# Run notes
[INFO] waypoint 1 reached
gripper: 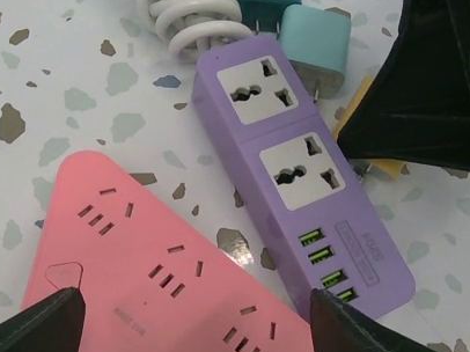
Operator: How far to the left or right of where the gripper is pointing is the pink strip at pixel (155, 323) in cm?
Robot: 1.8cm to the left
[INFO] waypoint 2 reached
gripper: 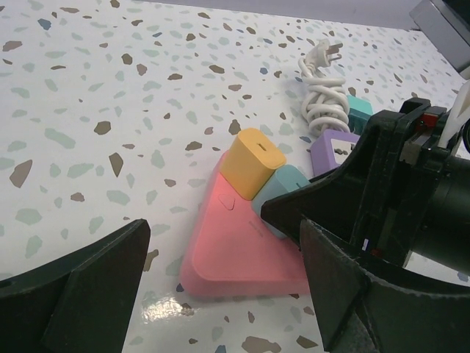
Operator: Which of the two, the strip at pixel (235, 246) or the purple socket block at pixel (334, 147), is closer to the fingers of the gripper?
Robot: the strip
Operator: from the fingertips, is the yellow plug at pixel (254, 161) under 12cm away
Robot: yes
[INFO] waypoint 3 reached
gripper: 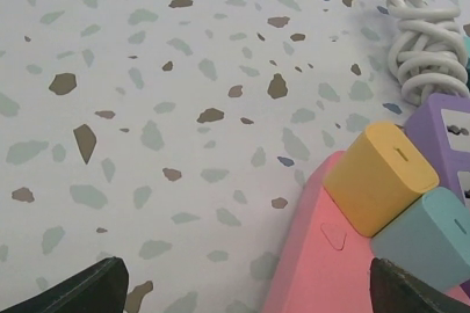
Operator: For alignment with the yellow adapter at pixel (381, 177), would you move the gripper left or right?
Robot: right
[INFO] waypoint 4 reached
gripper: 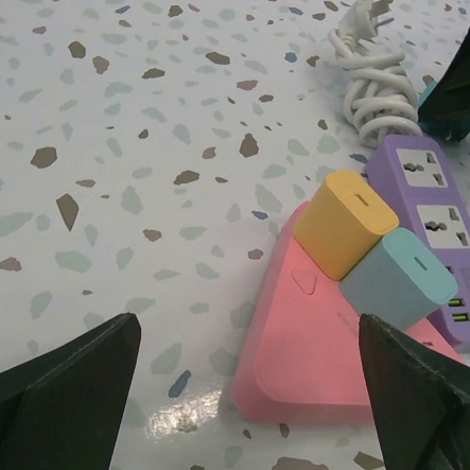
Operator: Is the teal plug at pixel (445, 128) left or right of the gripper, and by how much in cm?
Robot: 16.2cm to the right
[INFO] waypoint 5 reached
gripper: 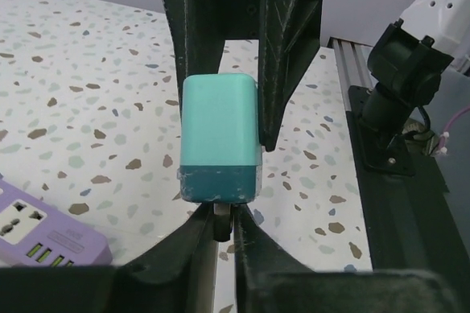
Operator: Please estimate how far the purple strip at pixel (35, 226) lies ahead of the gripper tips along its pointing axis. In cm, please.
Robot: 4.9cm
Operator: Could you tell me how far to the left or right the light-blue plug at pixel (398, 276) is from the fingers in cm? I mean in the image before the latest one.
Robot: 6.8cm to the right
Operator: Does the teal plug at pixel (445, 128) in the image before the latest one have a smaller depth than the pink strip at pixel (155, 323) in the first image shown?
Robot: no
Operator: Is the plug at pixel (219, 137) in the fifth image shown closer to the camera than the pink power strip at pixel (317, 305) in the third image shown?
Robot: yes
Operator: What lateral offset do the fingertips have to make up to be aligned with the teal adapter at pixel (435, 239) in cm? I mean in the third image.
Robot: 8.1cm to the right
